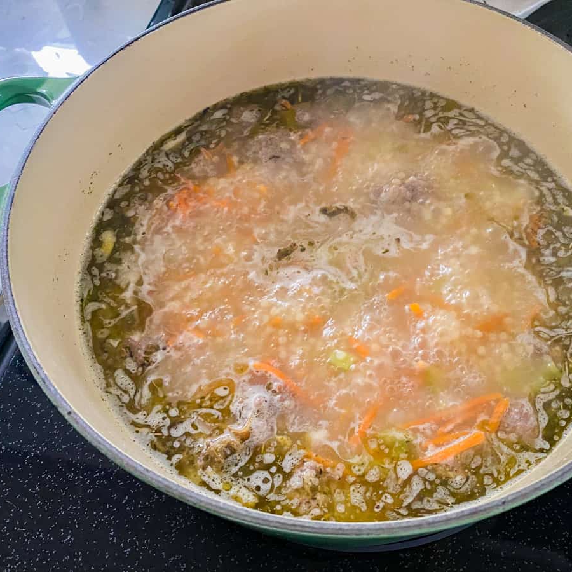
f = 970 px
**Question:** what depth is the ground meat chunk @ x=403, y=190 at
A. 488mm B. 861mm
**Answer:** A

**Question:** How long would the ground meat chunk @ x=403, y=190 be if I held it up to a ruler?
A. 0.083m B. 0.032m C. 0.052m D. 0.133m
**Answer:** B

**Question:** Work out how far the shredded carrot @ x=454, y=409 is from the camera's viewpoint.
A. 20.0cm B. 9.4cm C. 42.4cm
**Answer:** C

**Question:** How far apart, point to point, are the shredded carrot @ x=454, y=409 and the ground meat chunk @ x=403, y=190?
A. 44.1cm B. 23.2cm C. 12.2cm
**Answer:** C

